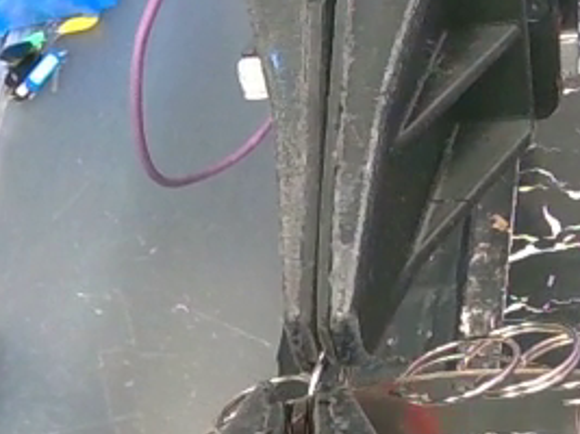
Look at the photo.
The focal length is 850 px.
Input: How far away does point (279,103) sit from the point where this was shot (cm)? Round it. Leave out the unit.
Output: 15
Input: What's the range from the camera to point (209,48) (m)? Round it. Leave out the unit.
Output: 0.76
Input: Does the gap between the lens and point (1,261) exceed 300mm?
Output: yes
